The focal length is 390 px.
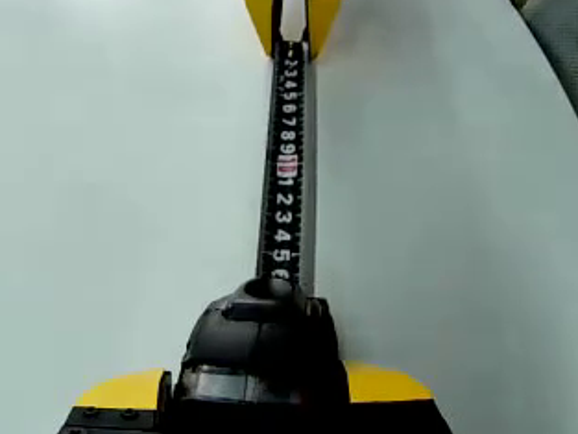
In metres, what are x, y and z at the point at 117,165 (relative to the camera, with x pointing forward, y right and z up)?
(0.222, -0.105, 0.030)

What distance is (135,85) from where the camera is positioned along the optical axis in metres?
0.254

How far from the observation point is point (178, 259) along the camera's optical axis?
7.64 inches

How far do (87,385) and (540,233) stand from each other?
0.253m

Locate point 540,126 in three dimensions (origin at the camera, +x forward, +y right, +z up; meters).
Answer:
(0.227, 0.175, 0.057)

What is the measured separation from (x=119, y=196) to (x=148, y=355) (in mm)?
93

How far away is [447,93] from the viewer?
0.241 meters

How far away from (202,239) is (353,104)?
0.124 metres

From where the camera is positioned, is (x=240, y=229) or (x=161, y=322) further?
(x=240, y=229)

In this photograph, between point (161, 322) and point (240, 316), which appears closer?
point (240, 316)

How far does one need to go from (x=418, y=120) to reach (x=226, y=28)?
164 mm

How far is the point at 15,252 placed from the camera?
0.196 meters

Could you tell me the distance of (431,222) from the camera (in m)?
0.199

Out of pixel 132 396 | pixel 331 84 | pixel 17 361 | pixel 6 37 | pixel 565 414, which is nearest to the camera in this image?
pixel 132 396

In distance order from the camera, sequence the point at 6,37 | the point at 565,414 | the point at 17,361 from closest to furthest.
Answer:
the point at 565,414 < the point at 17,361 < the point at 6,37

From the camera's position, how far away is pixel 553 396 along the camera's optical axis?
0.497ft

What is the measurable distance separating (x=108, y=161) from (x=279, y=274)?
0.425ft

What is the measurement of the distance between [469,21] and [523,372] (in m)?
0.274

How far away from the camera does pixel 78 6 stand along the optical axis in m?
0.320

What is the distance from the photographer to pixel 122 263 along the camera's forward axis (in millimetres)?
193

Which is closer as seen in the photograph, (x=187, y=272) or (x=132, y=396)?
(x=132, y=396)

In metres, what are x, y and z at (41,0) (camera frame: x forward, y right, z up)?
(0.338, -0.287, 0.245)

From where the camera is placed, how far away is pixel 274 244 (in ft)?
0.628
